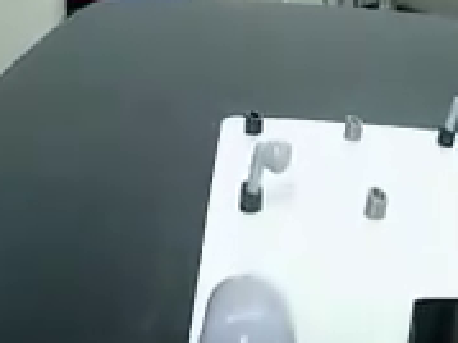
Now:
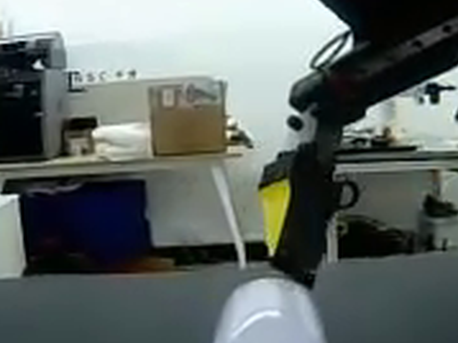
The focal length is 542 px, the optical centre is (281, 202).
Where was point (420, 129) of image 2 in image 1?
out of view
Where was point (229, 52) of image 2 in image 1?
out of view
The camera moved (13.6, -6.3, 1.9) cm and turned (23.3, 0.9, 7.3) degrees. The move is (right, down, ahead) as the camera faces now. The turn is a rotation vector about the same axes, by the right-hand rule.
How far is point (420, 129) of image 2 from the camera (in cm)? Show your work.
In image 1: out of view, so can't triangulate
Estimated depth ~ 270.1 cm
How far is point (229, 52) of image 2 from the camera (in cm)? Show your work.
In image 1: out of view, so can't triangulate
Estimated depth ~ 299.7 cm
